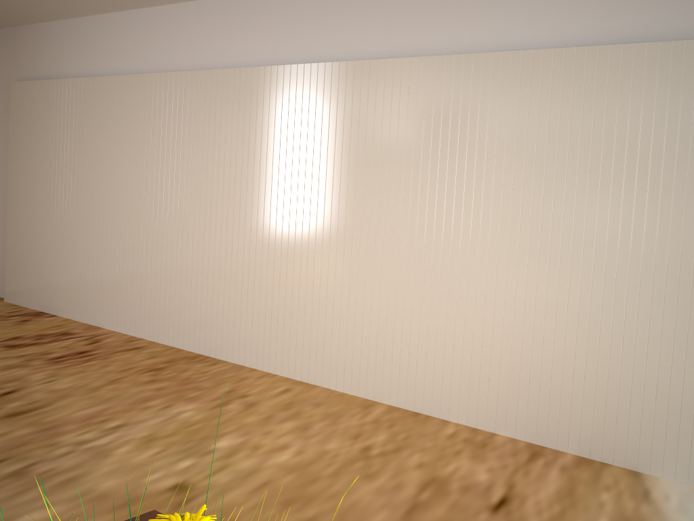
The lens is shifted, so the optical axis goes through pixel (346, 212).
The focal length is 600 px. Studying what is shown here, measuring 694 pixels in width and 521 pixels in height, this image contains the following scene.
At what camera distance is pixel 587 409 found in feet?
9.36

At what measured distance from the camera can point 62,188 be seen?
4.91m

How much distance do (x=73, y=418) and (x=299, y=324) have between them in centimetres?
133

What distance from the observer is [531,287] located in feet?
9.78

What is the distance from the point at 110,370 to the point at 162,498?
1605mm

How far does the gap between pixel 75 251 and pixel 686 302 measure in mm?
4289

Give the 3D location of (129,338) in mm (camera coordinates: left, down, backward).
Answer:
(1606, 930, -4415)

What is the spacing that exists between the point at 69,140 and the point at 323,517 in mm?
3806

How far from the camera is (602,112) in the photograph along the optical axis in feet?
9.18

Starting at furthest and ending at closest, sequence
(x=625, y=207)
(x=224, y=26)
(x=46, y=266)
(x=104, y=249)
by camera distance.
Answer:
(x=46, y=266) > (x=104, y=249) > (x=224, y=26) > (x=625, y=207)

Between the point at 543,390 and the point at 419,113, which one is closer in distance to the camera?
the point at 543,390

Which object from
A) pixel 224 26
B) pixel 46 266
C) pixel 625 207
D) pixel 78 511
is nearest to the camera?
pixel 78 511

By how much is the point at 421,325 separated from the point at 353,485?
1.03 m

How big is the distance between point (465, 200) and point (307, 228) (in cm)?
102

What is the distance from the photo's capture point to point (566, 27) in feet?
9.65

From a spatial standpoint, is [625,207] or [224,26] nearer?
[625,207]

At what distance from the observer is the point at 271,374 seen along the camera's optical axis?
12.5 feet

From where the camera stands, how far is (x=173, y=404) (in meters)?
3.22

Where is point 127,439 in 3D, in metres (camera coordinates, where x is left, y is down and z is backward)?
(1.02, 1.05, -2.78)

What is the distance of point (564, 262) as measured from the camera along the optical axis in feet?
9.50

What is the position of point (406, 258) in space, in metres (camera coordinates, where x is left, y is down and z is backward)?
(-0.33, 0.26, -3.33)

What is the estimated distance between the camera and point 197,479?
2443 millimetres

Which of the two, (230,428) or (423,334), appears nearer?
(230,428)
